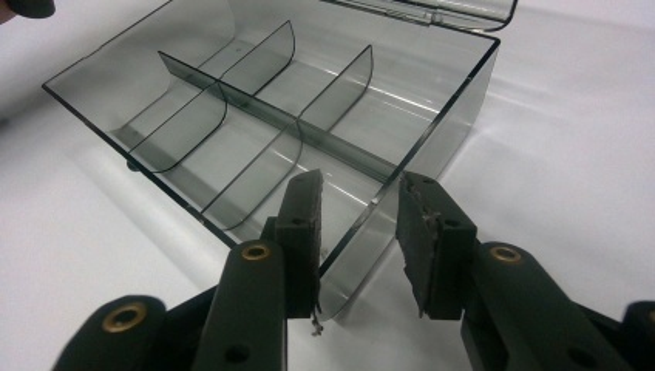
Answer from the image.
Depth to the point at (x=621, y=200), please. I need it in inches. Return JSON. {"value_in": 5.3}
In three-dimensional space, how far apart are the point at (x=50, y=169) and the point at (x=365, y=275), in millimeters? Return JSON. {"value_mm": 205}
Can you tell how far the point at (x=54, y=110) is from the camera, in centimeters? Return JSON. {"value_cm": 24.0}
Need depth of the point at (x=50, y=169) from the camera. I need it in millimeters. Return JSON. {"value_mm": 206}
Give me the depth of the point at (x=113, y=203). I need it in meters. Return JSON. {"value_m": 0.181}
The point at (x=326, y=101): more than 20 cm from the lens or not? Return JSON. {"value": false}
